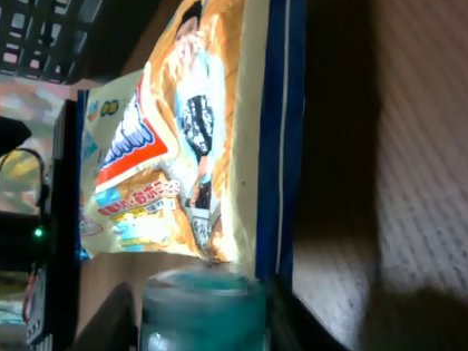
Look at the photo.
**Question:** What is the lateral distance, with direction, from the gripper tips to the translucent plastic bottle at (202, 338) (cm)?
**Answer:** Right: 0.3 centimeters.

